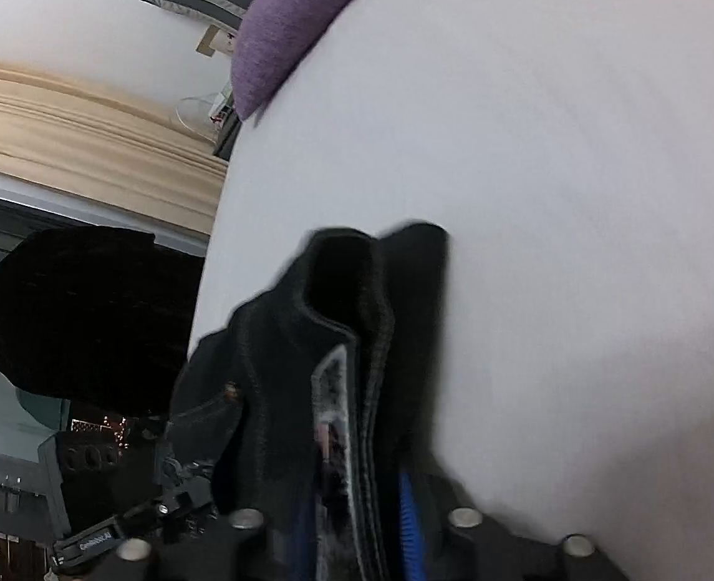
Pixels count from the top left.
<question>Camera distance of the point at (187, 178)? [feet]</question>
<answer>5.6</answer>
<question>How far back from the lens is the point at (154, 198)? [feet]</question>
<answer>5.2</answer>
<question>Along the optical axis, what's the offset from the point at (116, 236) to the point at (167, 122)? [feet]</question>
<answer>1.9</answer>
